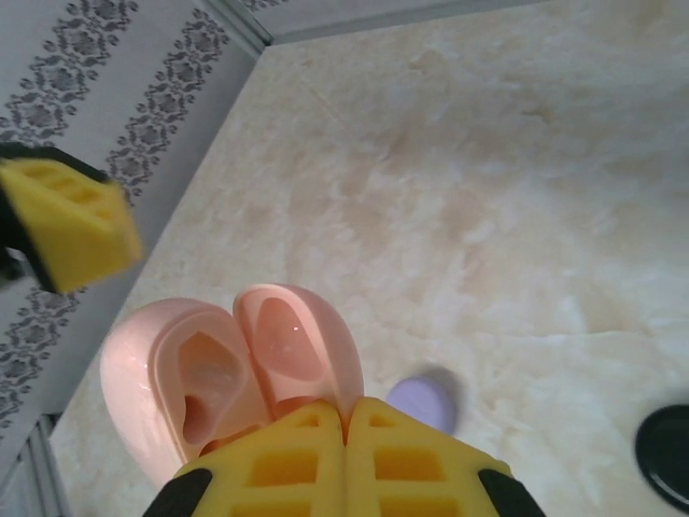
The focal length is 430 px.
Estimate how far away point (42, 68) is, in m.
0.57
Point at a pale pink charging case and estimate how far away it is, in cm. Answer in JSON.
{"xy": [195, 376], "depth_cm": 9.4}
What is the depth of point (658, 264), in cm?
24.1
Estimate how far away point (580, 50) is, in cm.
32.6
